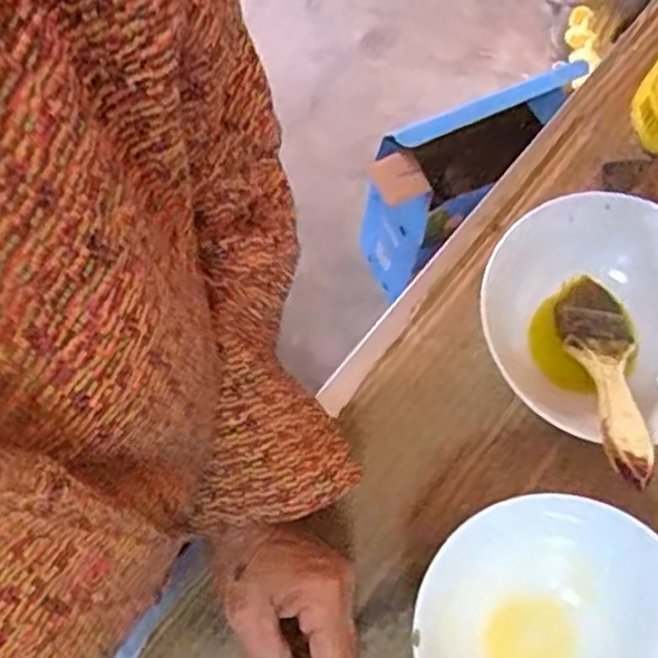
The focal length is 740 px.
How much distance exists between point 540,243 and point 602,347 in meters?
0.076

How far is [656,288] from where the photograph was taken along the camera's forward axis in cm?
46.6

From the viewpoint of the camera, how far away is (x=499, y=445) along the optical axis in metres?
0.480

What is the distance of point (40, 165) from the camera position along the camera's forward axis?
0.182 meters

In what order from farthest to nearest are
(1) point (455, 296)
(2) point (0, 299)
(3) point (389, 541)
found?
1. (1) point (455, 296)
2. (3) point (389, 541)
3. (2) point (0, 299)

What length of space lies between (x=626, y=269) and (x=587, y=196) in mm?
52

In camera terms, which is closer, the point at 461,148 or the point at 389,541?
the point at 389,541

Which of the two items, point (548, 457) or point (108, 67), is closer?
point (108, 67)

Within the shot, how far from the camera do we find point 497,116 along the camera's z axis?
42.78 inches

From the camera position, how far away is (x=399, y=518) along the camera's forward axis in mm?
462

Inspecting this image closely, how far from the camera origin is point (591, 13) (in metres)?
1.403

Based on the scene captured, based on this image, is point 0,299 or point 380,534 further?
point 380,534

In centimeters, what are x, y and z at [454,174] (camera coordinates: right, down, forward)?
(18.6, -22.8, 113.9)

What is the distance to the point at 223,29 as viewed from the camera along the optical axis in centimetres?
31.0

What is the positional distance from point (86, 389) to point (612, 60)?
503 mm

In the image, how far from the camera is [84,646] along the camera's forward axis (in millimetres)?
263

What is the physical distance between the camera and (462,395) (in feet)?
1.611

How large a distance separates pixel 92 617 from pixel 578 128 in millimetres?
470

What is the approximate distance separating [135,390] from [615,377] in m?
0.297

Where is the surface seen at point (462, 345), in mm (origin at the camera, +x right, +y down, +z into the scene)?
(89, 12, 503)

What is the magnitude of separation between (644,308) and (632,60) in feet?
0.682

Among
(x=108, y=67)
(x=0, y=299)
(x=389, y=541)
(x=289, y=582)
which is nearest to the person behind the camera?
(x=0, y=299)

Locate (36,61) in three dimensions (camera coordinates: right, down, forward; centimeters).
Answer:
(-7.0, -6.3, 18.1)
